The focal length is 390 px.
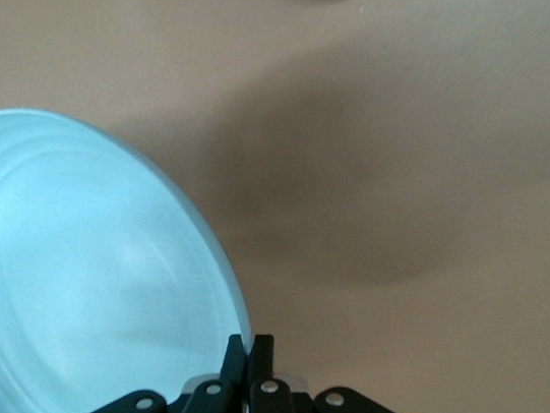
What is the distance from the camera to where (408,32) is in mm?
285

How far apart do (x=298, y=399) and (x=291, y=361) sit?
314mm

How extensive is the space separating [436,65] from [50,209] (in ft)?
0.89

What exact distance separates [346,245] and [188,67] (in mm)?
204

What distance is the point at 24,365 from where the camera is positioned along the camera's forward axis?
20.8 cm

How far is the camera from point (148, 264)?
18.0 centimetres

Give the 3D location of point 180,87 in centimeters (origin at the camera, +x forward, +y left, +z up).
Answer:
(33.1, 7.9, 9.9)

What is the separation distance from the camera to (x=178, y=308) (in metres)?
0.18

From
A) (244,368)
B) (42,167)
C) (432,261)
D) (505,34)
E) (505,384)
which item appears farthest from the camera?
(505,384)

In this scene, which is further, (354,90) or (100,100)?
(100,100)

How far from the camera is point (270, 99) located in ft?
1.05

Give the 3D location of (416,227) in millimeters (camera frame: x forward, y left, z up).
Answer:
(337, -121, -18)

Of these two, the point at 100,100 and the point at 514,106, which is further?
the point at 100,100

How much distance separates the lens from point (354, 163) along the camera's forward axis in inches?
12.87

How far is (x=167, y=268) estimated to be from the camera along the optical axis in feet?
0.58

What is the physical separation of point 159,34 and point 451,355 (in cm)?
39.2

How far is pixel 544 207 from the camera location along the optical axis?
311mm

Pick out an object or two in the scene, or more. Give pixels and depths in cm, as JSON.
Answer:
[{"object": "blue plate", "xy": [81, 279], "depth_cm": 19.2}]
